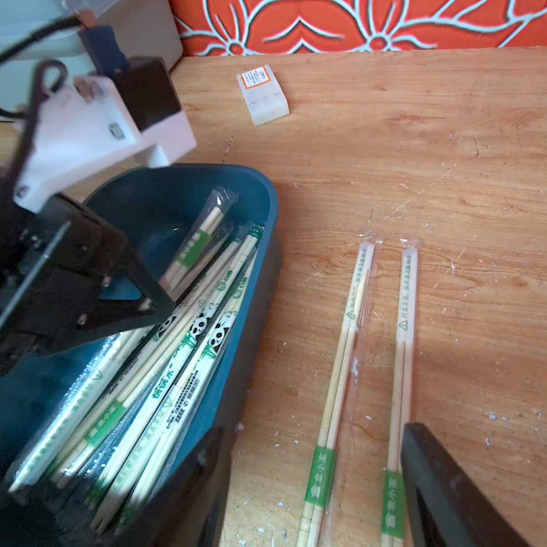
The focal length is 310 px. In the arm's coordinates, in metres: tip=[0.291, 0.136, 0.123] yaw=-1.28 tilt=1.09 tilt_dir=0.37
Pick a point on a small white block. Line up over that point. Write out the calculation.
Small white block: pixel (259, 86)
Spot straight below the gripper: (342, 471)
Gap right in the image ≈ -0.092 m
Gap up in the image ≈ 0.397 m
Image right, in the arm's axes = (cos(yaw), sin(yaw)) = (cos(-1.28), sin(-1.28)) = (0.287, -0.958)
Image up, in the arm's axes = (-sin(yaw), cos(yaw)) = (0.958, 0.287)
Move = gap right × image right + gap up × image up = -0.092 × (0.287, -0.958) + 0.397 × (0.958, 0.287) = (0.354, 0.202) m
New position = tip + move = (0.291, 0.136) + (0.354, 0.202) = (0.645, 0.338) m
Distance to move = √(0.354² + 0.202²) = 0.408 m
Lined up before the move (within 0.02 m)? 0.408 ≥ 0.02, so no
